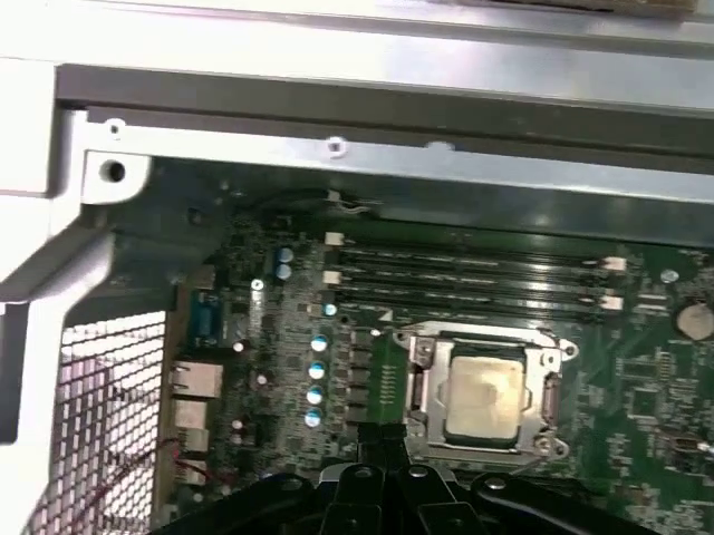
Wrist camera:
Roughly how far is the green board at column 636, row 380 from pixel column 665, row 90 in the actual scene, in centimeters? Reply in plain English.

Taking depth into account, the green board at column 636, row 380 and pixel column 665, row 90 are 17.6 centimeters apart.

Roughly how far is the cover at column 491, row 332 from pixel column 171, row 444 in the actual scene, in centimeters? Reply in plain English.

Taking depth into account, the cover at column 491, row 332 and pixel column 171, row 444 are 17.8 centimeters apart.

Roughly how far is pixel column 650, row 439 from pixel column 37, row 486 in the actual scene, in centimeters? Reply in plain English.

Taking depth into account, pixel column 650, row 439 and pixel column 37, row 486 are 28.3 centimeters apart.

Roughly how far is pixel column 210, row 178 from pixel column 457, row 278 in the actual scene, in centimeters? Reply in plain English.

Taking depth into account, pixel column 210, row 178 and pixel column 457, row 278 are 14.2 centimeters apart.

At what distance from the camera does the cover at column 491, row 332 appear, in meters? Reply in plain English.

The cover at column 491, row 332 appears at a camera distance of 0.243 meters.

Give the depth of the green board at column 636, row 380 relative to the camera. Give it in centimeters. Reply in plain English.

In camera coordinates, the green board at column 636, row 380 has a depth of 24.4 centimeters.

